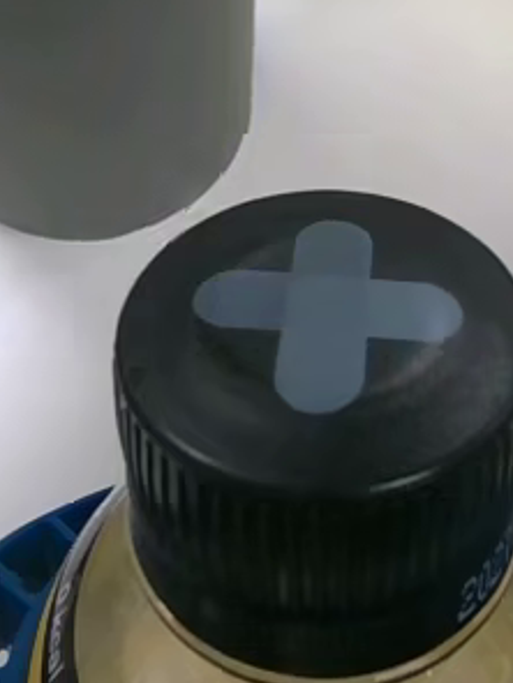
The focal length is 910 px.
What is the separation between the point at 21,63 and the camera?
0.911 ft

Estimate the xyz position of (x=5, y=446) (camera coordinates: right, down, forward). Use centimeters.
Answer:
(-10.3, 4.2, 39.3)

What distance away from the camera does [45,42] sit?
0.885ft

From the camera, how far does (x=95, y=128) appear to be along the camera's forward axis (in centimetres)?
32.7

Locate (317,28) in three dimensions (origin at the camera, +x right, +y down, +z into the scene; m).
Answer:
(0.032, -0.164, 0.458)

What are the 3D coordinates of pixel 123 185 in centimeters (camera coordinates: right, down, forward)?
(-5.5, -6.5, 37.9)

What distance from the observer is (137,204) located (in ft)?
1.303

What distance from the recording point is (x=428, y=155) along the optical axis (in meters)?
0.428

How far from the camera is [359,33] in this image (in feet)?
1.493

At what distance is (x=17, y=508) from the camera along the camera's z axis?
1.258 ft

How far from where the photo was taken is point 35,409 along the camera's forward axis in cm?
39.7

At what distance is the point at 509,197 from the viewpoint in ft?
1.367

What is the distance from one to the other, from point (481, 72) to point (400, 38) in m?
0.046

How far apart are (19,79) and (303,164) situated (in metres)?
0.173
